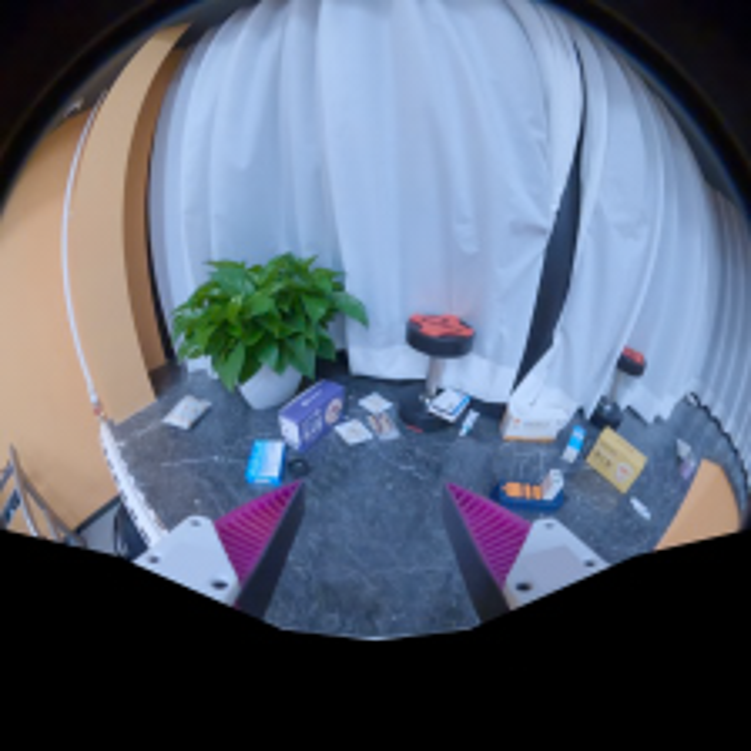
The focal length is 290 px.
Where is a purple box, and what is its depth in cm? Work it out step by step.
Pixel: (313, 410)
Opposite edges: (281, 438), (342, 385)
Apparent size = sqrt((342 - 281)**2 + (438 - 385)**2) = 81 px
Actual size ~ 19.7 cm
Depth = focal length * actual size / apparent size = 290 * 19.7 / 81 = 70.5 cm
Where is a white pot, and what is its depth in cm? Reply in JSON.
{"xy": [269, 390], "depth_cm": 73.1}
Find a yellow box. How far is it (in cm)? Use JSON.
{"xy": [615, 460], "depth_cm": 54.1}
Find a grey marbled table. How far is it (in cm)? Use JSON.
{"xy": [377, 554], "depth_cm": 44.7}
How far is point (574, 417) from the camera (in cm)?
80.5
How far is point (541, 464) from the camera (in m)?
0.643
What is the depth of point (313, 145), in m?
0.515
